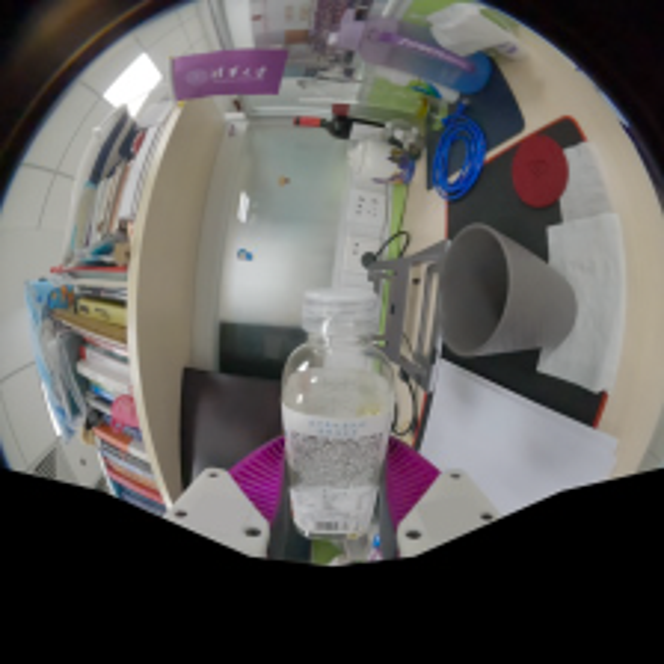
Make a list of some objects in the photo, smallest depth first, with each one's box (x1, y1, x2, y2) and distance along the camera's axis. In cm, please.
white paper sheet: [421, 362, 617, 516], 16.6 cm
gray cup: [442, 225, 578, 356], 18.1 cm
black desk mat: [442, 119, 605, 427], 23.1 cm
blue coiled cable: [433, 104, 486, 202], 25.0 cm

